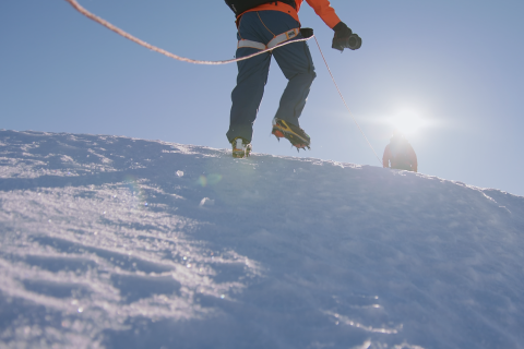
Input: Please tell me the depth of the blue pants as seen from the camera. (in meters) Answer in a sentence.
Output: The blue pants sits 2.73 metres from the camera.
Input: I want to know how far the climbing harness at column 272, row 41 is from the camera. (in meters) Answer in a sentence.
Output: The climbing harness at column 272, row 41 has a depth from the camera of 2.73 metres.
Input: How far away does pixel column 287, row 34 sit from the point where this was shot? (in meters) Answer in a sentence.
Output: In this image, the depth of pixel column 287, row 34 is roughly 2.72 metres.
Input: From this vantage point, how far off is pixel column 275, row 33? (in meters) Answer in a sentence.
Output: In this image, the depth of pixel column 275, row 33 is roughly 2.71 metres.
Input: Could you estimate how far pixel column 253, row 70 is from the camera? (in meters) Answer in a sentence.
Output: The distance between the lens and pixel column 253, row 70 is 2.72 metres.
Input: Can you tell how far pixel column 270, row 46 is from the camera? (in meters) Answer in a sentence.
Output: The camera sees pixel column 270, row 46 at a depth of 2.73 metres.
